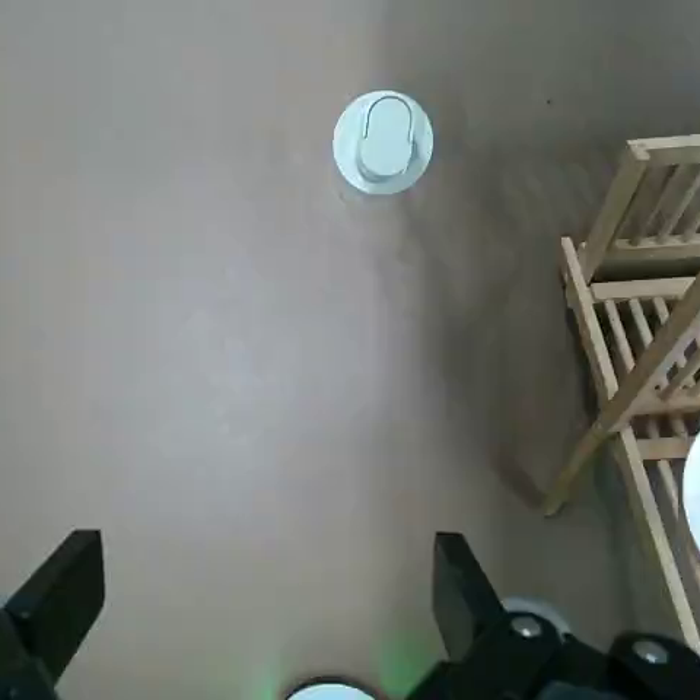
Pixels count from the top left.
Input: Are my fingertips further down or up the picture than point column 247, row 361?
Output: down
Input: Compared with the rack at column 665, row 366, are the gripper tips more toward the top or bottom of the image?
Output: bottom
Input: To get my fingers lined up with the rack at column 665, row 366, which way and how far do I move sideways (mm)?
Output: right: 251
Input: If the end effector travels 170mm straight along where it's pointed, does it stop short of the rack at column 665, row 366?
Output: yes
